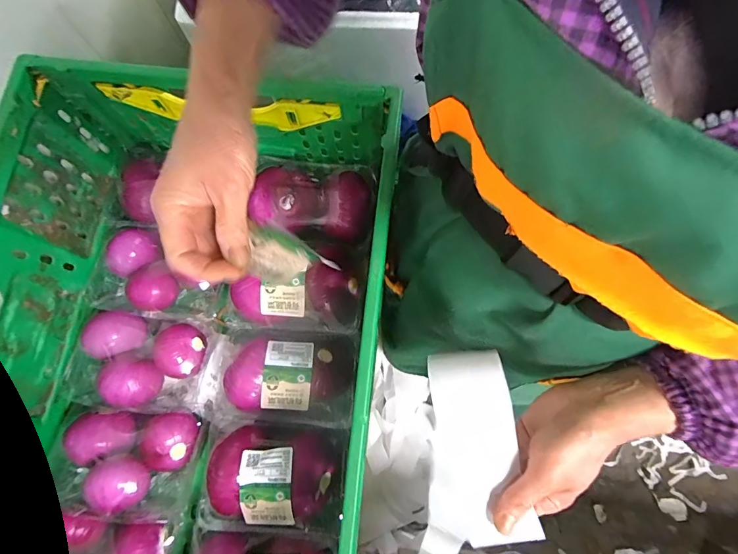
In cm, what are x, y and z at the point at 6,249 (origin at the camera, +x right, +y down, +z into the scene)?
(-37.0, -2.9, 38.2)

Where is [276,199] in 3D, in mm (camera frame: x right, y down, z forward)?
(-118, -99, 478)

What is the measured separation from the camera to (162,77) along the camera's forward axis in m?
0.38

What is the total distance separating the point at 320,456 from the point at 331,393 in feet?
0.23

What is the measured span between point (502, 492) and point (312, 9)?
39.7cm

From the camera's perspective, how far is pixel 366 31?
53.9 centimetres

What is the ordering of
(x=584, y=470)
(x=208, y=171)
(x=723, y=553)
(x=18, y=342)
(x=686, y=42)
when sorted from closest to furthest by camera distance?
(x=686, y=42), (x=208, y=171), (x=584, y=470), (x=18, y=342), (x=723, y=553)

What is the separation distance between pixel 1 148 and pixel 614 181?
0.52 m

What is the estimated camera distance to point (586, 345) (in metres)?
0.29

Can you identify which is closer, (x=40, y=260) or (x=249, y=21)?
(x=249, y=21)

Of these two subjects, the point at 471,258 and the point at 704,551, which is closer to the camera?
the point at 471,258

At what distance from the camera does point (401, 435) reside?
1.10m

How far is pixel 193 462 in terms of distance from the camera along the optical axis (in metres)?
0.47

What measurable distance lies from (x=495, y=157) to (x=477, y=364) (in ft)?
0.66

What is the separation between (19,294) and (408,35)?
585mm

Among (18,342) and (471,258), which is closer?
(471,258)

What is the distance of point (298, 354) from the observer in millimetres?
453

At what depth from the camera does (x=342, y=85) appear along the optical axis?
0.36m

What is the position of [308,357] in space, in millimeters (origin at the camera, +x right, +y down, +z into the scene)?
(-73, 97, 453)

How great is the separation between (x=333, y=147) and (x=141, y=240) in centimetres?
28.1

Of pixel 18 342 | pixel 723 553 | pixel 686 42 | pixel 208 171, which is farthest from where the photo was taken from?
pixel 723 553

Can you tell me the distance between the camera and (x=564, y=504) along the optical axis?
29.3 cm

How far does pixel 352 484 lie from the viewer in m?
0.29
